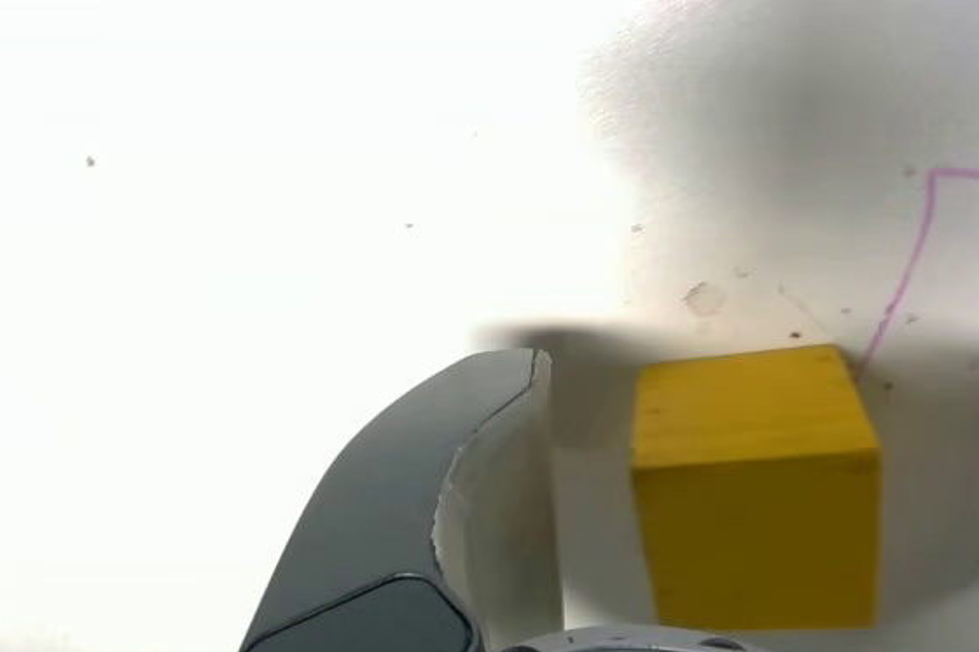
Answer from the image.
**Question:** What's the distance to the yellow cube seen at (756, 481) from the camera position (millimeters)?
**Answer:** 112

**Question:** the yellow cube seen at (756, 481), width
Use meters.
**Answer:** 0.04

